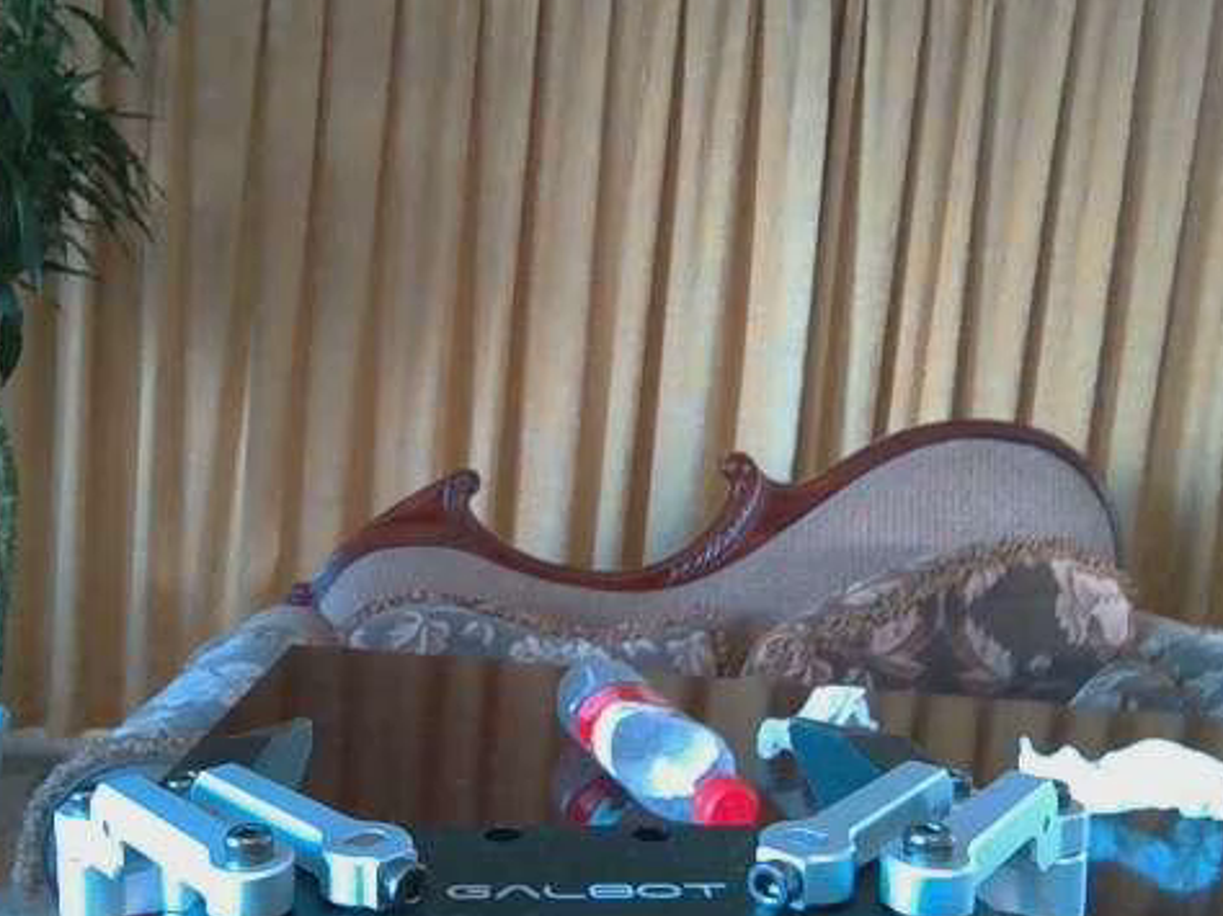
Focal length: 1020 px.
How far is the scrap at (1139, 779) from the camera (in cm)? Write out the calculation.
Real span ≈ 4.8 cm
Opposite edges: (1137, 810), (1143, 738)
Apparent span = √((1143 - 1137)² + (810 - 738)²) = 72 px
Depth = focal length × real span / apparent span = 1020 × 4.8 / 72 = 68.0 cm
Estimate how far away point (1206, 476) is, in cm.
261.5
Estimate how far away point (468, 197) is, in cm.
255.9
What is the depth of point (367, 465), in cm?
262.9
